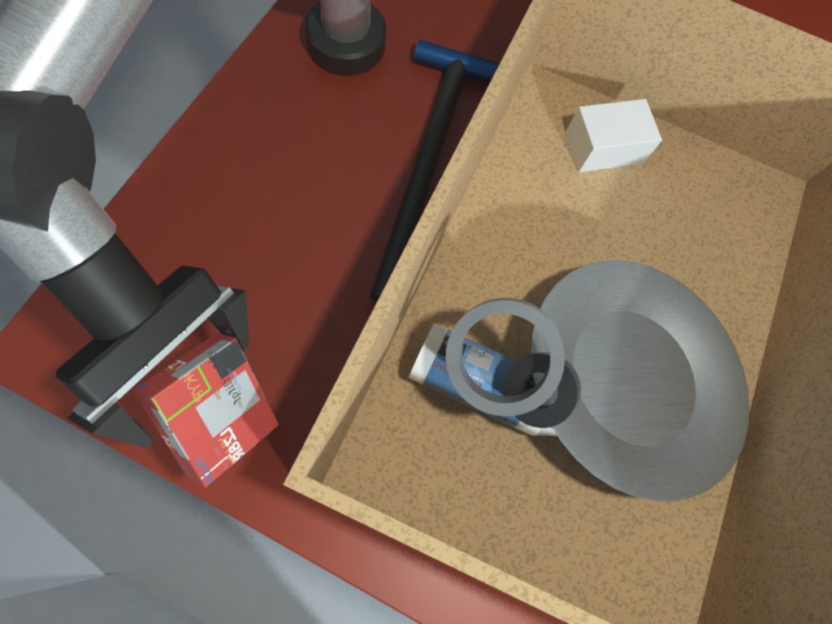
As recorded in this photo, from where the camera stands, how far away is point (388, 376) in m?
0.614

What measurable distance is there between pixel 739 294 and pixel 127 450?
2.206 ft

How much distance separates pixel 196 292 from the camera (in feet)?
1.348

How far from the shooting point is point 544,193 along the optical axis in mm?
704

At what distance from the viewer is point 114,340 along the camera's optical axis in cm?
37.9

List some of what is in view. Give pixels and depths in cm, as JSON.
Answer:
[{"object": "plate", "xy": [647, 381], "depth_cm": 59.9}]

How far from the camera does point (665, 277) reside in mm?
636

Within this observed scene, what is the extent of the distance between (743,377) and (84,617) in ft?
3.474

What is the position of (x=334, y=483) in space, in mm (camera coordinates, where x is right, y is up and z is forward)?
(-78, -165, 574)

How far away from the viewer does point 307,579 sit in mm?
1360

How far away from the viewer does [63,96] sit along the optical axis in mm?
319

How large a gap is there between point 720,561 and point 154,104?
177.4 cm

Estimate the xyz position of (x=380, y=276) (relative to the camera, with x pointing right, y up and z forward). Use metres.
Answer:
(-0.037, 0.037, 0.627)

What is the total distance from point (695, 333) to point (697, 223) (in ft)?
0.512

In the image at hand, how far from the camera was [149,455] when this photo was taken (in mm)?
569

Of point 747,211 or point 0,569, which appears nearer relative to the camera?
point 747,211

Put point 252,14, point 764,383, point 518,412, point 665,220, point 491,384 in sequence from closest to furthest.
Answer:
1. point 518,412
2. point 491,384
3. point 764,383
4. point 665,220
5. point 252,14

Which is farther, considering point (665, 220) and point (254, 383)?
point (665, 220)
